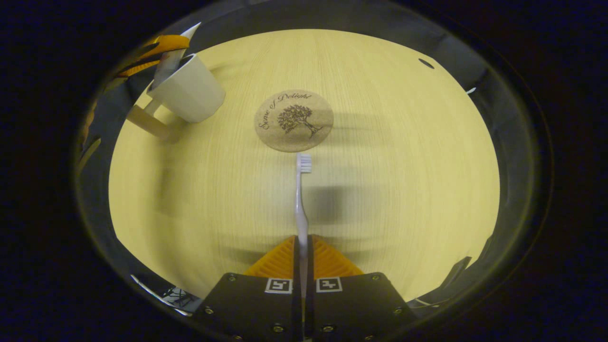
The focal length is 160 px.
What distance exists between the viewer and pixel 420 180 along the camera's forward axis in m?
0.15

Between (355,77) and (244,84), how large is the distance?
170 millimetres

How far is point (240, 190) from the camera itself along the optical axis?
156 mm

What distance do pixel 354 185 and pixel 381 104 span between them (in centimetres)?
14.1

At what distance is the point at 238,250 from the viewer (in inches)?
5.86

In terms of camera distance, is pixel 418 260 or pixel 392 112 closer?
pixel 418 260

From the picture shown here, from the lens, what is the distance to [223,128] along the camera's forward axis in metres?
0.17

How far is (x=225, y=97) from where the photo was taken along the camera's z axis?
0.574 feet

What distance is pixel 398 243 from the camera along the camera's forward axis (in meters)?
0.14

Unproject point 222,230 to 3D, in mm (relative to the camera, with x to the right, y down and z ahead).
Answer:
(-86, 56, 152)

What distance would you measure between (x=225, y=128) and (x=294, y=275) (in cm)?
18.9

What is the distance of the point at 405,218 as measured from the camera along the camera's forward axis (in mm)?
143

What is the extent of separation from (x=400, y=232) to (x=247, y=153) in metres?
0.20

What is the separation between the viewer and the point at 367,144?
0.529ft

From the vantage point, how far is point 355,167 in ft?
0.51

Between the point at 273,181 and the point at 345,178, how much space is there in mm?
73

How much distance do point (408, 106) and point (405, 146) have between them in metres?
0.09

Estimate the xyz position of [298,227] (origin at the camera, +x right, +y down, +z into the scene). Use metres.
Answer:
(-0.002, 0.045, 0.146)

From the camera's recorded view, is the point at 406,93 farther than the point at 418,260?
Yes

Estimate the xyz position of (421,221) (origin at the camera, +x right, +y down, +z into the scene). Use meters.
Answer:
(0.144, 0.048, 0.141)
